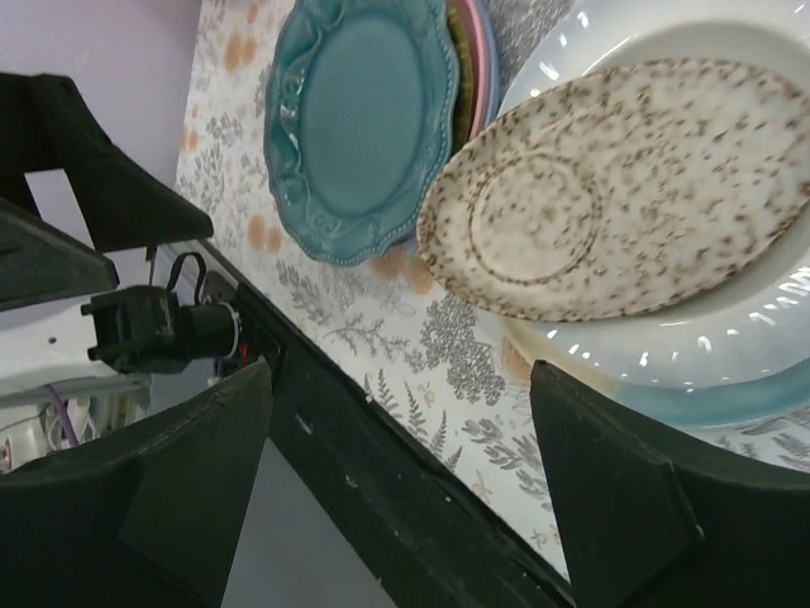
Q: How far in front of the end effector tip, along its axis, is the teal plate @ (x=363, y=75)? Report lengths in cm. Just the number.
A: 25.6
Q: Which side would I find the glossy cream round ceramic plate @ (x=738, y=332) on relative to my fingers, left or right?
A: right
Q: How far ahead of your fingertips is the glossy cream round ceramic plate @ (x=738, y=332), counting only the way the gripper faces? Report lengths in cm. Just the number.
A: 3.5
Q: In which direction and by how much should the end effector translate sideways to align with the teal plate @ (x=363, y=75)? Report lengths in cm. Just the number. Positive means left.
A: 2.8
